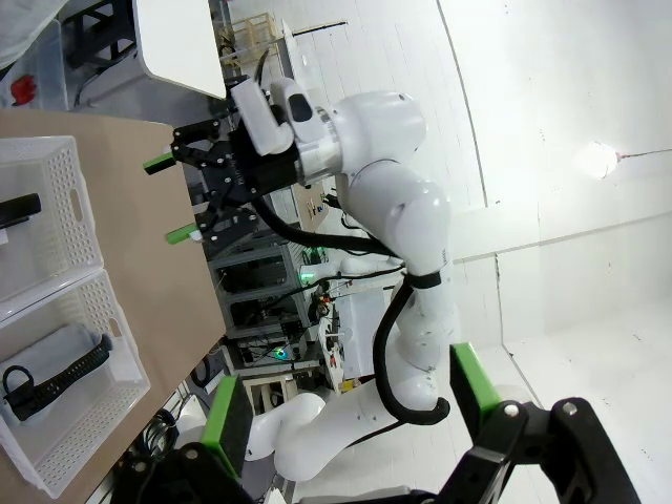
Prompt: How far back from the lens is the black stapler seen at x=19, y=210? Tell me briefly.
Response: 37 cm or so.

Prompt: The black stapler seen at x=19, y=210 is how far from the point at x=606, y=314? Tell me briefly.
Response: The distance is about 567 cm.

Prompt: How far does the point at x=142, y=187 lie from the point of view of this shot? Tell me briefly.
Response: 75 cm from the camera.

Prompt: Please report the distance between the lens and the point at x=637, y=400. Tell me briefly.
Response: 270 cm or so.

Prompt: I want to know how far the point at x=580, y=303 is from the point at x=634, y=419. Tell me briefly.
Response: It's about 200 cm.

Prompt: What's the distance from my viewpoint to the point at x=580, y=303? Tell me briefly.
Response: Somewhere near 425 cm.

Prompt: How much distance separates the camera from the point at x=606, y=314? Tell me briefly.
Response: 424 cm, roughly.

